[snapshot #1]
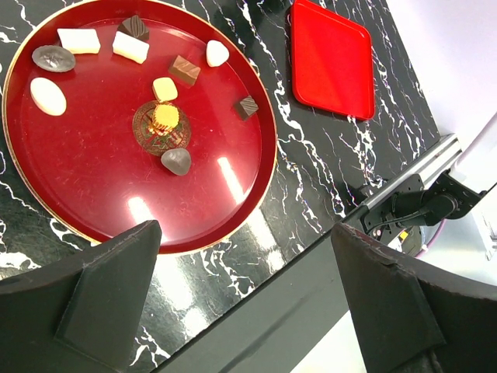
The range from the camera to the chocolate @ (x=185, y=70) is 37.4cm.
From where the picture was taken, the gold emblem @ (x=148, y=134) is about 35.5cm away.
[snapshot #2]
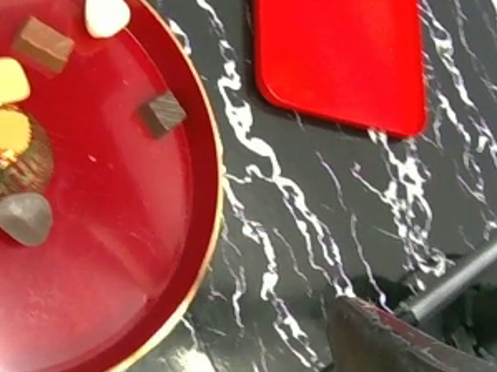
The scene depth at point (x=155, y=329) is 40.1cm.
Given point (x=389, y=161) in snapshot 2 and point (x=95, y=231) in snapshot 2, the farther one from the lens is point (x=389, y=161) in snapshot 2.
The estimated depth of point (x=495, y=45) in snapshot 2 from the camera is 74.7cm.
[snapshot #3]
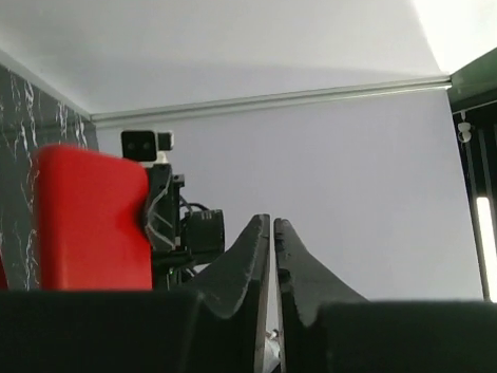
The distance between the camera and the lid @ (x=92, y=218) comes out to 33.0cm.
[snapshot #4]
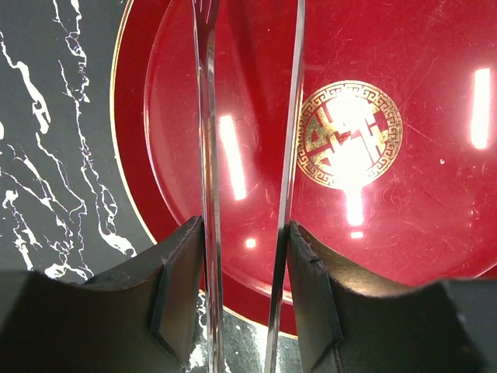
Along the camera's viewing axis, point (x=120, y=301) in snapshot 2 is 41.3cm out.
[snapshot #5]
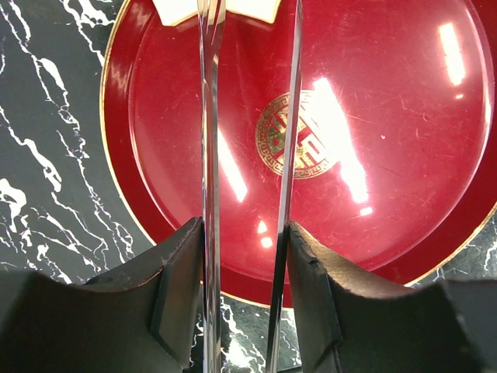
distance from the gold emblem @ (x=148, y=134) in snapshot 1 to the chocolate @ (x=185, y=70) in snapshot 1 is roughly 9.4cm
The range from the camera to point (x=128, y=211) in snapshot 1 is 33.5cm.
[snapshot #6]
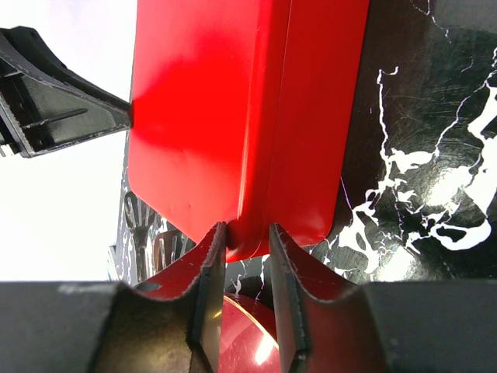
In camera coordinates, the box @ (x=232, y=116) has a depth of 14.0cm.
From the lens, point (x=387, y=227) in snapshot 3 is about 107.6cm away.
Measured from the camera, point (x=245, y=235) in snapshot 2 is 49.1cm away.
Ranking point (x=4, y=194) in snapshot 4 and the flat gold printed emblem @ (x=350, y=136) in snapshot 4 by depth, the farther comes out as point (x=4, y=194) in snapshot 4.
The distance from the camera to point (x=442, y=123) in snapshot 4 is 18.5cm.
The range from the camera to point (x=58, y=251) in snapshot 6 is 68.8cm.
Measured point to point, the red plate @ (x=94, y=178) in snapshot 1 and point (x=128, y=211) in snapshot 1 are 5.0cm apart.
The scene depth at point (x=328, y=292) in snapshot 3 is 8.2cm.
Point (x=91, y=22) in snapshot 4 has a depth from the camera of 20.3cm.
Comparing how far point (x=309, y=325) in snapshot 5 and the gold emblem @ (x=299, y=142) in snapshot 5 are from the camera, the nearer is point (x=309, y=325) in snapshot 5.
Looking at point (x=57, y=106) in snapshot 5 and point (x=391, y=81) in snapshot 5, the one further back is point (x=57, y=106) in snapshot 5.
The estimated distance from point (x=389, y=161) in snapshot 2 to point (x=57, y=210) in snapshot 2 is 31.9cm.
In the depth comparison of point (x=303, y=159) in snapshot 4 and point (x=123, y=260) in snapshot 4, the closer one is point (x=303, y=159) in snapshot 4.
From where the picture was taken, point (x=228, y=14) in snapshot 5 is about 21.3cm away.
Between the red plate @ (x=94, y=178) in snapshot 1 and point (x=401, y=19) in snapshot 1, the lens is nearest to the red plate @ (x=94, y=178) in snapshot 1.
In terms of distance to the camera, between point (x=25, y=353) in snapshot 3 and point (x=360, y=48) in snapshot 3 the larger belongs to point (x=360, y=48) in snapshot 3.
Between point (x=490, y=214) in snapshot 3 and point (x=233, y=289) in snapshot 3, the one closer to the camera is point (x=233, y=289) in snapshot 3.
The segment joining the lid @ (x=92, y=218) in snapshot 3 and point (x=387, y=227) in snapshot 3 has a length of 89.8cm.
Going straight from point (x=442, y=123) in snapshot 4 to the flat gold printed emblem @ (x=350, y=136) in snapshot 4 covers 5.6cm.
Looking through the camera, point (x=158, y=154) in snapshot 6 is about 21.9cm away.
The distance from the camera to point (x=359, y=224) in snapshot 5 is 25.9cm.
